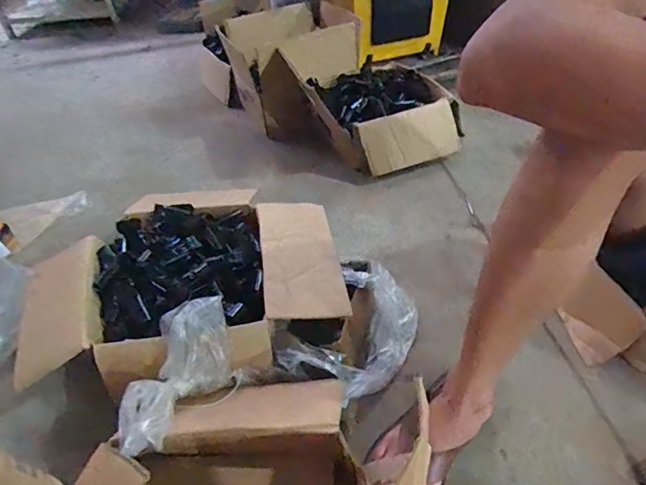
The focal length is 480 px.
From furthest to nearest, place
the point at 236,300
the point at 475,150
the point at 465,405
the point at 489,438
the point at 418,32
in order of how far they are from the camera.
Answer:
the point at 418,32 > the point at 475,150 > the point at 236,300 > the point at 489,438 > the point at 465,405

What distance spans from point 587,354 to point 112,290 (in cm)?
81.6

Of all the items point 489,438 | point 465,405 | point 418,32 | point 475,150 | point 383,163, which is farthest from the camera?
point 418,32

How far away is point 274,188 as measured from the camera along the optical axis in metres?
1.29

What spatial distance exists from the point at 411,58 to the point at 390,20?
0.15 m

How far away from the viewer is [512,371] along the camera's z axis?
0.80m

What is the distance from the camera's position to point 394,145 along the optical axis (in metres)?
1.21

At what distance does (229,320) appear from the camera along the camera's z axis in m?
0.75

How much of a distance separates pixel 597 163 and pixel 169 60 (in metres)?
2.37

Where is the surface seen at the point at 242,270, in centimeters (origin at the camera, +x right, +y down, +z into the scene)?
(-14.3, 5.0, 85.2)

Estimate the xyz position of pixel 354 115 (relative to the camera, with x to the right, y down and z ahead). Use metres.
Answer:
(0.082, -0.333, 1.253)

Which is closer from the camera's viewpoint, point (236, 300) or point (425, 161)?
point (236, 300)

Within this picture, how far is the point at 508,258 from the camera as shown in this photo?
509 millimetres

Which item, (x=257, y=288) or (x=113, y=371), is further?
(x=257, y=288)

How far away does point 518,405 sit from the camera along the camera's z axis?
75.9 cm

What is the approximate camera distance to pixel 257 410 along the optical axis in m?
0.66

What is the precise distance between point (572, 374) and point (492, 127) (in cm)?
76.3

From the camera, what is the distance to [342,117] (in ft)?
4.10

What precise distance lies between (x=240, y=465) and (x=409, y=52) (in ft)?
4.75

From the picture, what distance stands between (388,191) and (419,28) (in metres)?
0.70

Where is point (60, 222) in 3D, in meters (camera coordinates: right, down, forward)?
(-0.680, -0.053, 1.239)

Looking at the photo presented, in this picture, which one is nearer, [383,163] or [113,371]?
[113,371]

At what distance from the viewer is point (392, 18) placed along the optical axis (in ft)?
4.94
